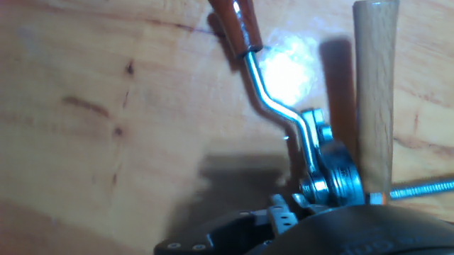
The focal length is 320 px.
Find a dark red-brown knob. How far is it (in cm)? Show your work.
Pixel: (234, 10)
Edge pixels: (224, 30), (255, 15)
Size in the image = √((255 - 224)² + (30 - 15)²) = 34 px
True size ≈ 3.2 cm
Distance from the camera = focal length · true size / size in the image = 320 · 3.2 / 34 = 30.1 cm
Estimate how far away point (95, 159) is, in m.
0.39
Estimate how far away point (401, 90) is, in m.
0.36
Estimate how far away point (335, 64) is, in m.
0.37
